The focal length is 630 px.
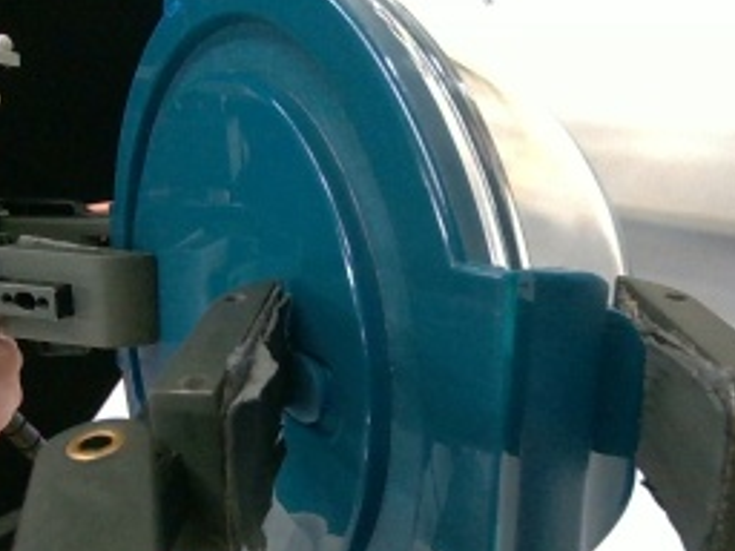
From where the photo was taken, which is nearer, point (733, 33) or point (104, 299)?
point (104, 299)

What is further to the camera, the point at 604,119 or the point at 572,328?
the point at 604,119

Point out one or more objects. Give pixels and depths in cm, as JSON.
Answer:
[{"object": "lid", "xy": [291, 233], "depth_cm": 10.7}]

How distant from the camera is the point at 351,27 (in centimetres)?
8.8

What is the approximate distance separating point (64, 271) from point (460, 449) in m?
0.121

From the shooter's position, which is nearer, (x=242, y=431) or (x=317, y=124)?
(x=242, y=431)

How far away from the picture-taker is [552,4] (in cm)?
41.3

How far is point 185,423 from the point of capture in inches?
2.78

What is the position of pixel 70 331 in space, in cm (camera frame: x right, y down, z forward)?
(-7.5, 1.4, 16.1)

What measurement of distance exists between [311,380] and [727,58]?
0.305 m

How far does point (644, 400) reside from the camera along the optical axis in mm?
83

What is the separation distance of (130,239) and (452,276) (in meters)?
0.138

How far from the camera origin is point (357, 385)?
91 millimetres

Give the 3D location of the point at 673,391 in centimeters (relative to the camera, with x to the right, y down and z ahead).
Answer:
(3.9, 1.5, 7.7)

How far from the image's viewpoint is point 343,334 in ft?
0.306

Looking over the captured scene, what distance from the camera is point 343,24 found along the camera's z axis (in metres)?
0.089

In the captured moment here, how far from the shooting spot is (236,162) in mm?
129

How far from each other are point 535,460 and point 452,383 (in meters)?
0.014
